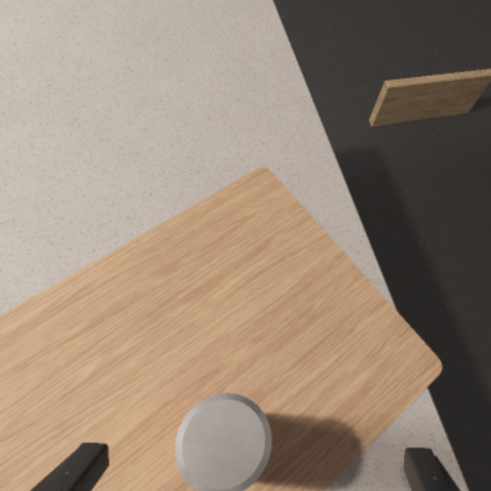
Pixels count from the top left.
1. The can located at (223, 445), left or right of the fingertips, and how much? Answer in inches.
left 1.2 in
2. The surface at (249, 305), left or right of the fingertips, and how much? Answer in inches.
left 1.5 in
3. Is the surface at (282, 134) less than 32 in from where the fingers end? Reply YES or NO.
YES
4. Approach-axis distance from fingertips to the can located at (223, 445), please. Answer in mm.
110 mm
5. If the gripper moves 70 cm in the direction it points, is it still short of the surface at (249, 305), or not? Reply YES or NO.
NO
